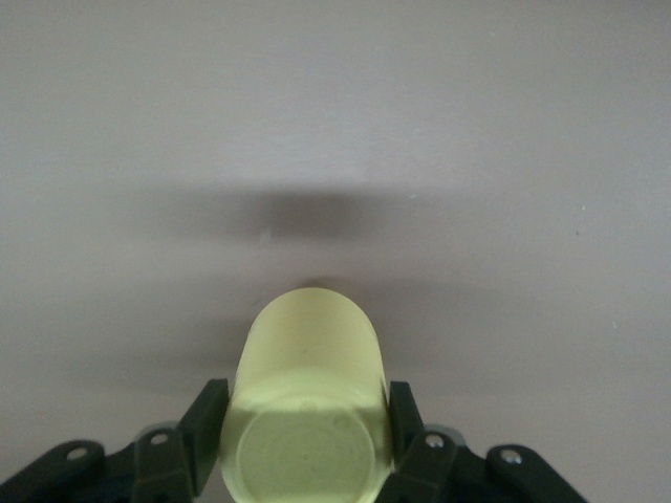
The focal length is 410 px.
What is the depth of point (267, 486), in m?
0.127
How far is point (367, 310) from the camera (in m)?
0.263
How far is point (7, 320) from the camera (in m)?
0.253
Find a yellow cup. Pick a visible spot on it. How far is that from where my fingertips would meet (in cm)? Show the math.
Where the fingertips would meet: pixel (311, 400), depth ≈ 16.4 cm
Yellow cup: pixel (306, 437), depth ≈ 12.5 cm
Ahead = object depth - fingertip depth = 12.5 - 16.4 = -3.9 cm
Right of the fingertips ≈ 0.1 cm
Down from the fingertips ≈ -0.2 cm
Distance = √(ahead² + right² + down²) = √((-3.9)² + 0.1² + (-0.2)²) = 3.9 cm
